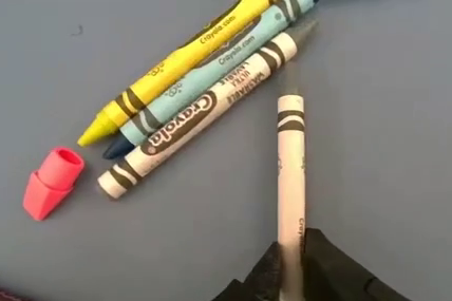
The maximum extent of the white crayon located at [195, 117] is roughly 9cm.
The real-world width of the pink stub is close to 1cm.
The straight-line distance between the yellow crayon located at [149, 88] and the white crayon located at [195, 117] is 2cm.
